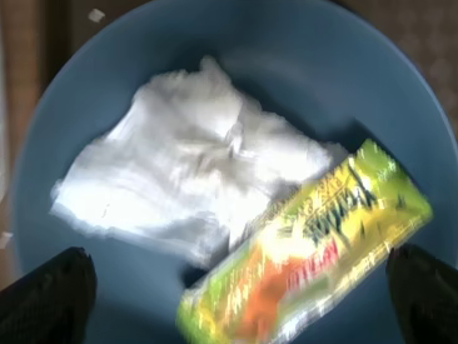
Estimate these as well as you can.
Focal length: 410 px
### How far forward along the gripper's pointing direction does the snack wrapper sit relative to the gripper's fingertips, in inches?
~3.5 inches

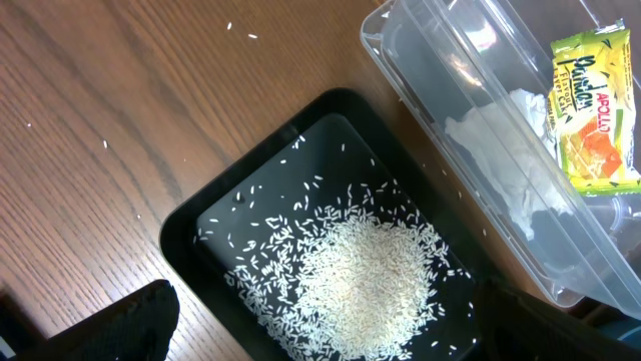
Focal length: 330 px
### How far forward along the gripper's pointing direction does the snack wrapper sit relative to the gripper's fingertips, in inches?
~7.3 inches

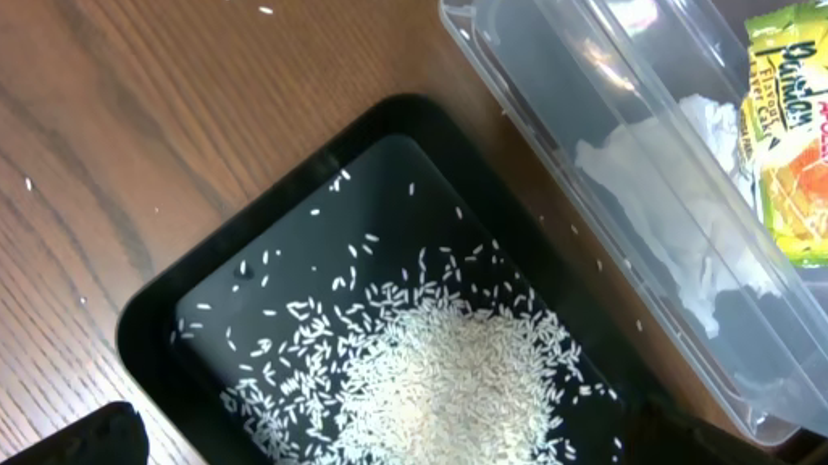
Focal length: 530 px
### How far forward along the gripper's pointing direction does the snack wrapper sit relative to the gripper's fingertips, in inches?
~7.3 inches

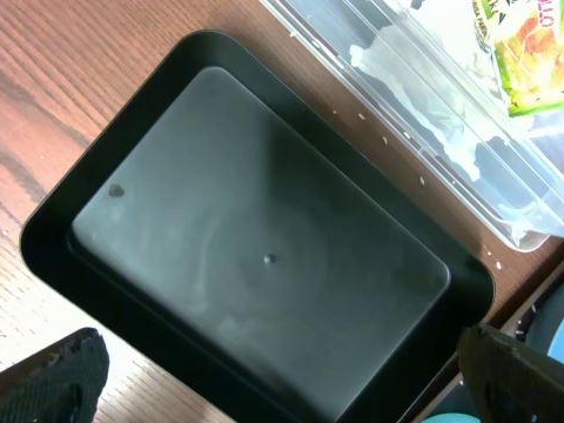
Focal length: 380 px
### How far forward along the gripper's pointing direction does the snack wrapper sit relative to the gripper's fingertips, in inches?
~7.6 inches

